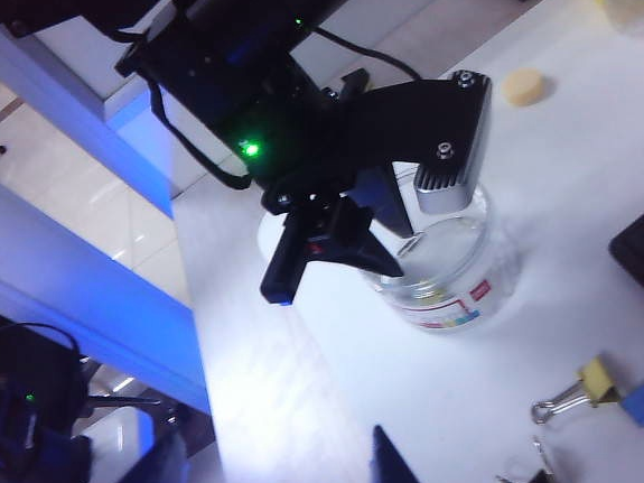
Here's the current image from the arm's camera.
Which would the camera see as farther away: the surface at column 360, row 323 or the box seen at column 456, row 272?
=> The surface at column 360, row 323.
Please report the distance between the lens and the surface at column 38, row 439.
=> 47.2 cm.
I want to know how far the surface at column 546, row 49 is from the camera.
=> 44.9 cm.
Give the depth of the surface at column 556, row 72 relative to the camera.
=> 42.9 cm.
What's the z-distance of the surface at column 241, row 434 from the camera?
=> 46.5 cm.
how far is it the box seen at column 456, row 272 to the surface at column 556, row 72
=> 23.6 cm.
